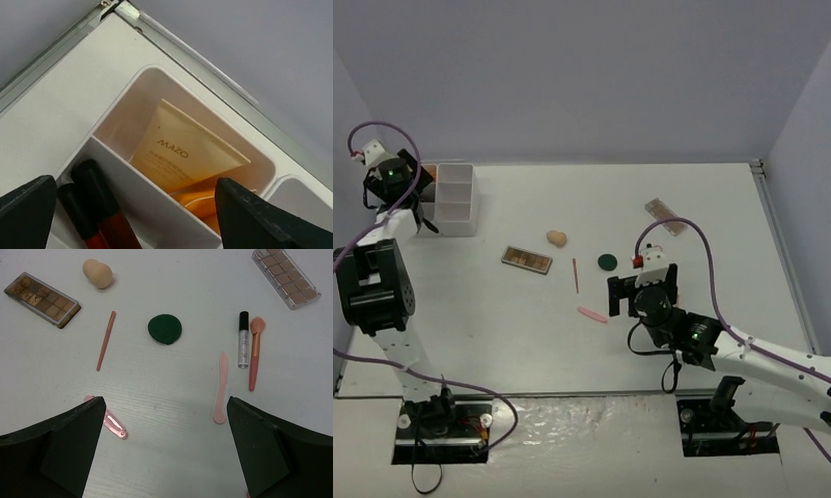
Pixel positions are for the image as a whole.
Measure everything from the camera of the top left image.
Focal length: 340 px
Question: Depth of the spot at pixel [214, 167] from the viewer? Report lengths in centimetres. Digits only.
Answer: 18.3

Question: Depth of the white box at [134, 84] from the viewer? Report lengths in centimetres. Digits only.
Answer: 18.4

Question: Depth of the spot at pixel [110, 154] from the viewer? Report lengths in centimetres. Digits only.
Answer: 18.1

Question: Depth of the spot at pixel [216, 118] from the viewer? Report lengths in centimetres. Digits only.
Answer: 18.7

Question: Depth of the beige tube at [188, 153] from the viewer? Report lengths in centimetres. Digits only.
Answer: 18.3

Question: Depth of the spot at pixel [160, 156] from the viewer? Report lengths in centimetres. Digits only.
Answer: 19.1

